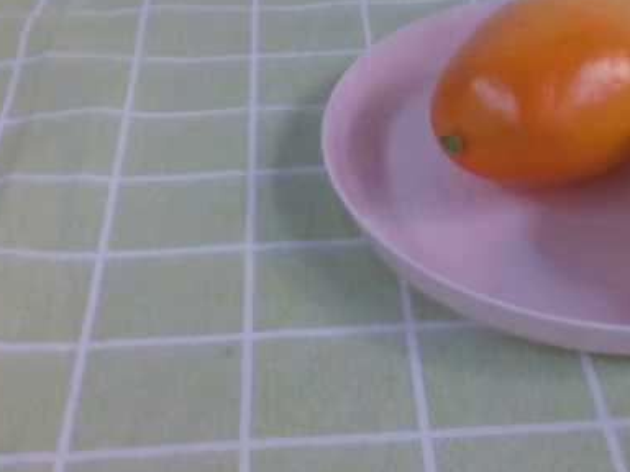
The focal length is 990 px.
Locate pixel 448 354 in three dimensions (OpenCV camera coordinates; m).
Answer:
(0.038, 0.034, 0.281)

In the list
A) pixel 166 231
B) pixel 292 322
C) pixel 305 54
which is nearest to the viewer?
pixel 292 322

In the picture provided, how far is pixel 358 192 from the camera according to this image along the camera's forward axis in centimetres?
32.5

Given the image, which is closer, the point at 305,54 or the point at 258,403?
the point at 258,403

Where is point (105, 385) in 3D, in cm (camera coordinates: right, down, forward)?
(-5.9, 4.2, 28.0)

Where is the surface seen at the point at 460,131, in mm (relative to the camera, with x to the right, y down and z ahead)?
(44, -32, 302)

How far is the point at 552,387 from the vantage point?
0.270 m

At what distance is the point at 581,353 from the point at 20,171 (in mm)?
204

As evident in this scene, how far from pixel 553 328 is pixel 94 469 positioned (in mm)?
127

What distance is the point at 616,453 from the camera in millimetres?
253

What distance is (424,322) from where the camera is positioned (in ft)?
0.954

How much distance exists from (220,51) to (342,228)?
4.88 inches

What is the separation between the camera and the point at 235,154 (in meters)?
0.358

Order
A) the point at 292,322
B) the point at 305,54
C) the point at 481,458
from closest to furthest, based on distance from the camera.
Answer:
1. the point at 481,458
2. the point at 292,322
3. the point at 305,54

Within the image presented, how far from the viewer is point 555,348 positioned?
11.00 inches

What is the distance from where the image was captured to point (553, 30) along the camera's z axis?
11.85 inches

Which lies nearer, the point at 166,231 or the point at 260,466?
the point at 260,466

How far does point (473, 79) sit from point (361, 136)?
0.196ft

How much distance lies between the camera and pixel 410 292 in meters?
0.300

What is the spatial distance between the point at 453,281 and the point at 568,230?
0.045 m

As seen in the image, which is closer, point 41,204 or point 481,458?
point 481,458

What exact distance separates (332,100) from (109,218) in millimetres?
87

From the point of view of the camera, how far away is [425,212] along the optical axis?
32.5cm
